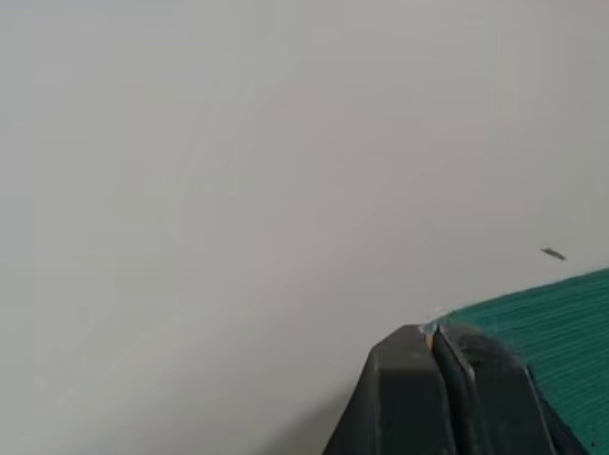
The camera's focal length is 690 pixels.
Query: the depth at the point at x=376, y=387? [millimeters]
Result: The depth is 71 mm.
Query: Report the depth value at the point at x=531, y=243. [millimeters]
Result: Estimated at 194 mm.
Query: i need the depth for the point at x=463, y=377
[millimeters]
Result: I'd estimate 72 mm.
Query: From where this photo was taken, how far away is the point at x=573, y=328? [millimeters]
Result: I'd estimate 116 mm.
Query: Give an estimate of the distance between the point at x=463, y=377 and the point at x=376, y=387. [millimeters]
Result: The distance is about 10 mm.
